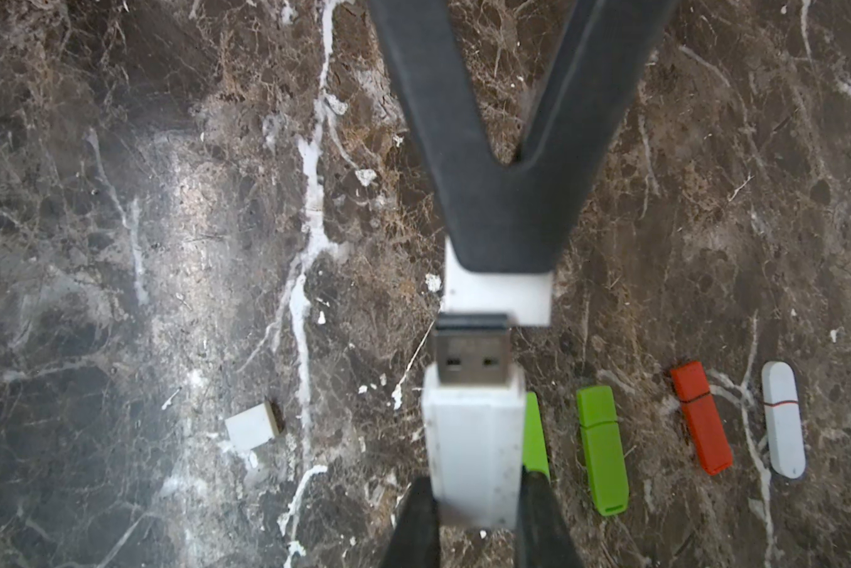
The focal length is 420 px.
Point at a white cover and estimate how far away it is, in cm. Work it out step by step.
Location: (498, 289)
Edge pixels: (444, 275), (552, 294)
Size in the image = √((552 − 444)² + (294 − 275)²) = 110 px
Real size ≈ 1.7 cm
Distance from the camera = focal length × real size ÷ size in the image = 420 × 1.7 ÷ 110 = 6.5 cm
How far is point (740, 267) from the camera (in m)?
0.259
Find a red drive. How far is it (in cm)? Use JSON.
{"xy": [701, 416], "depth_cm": 23.3}
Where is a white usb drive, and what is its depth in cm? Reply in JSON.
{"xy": [472, 443], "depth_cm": 7.8}
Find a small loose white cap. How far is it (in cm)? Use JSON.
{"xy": [250, 426], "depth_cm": 19.2}
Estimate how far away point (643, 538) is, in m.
0.226
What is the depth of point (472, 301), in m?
0.069
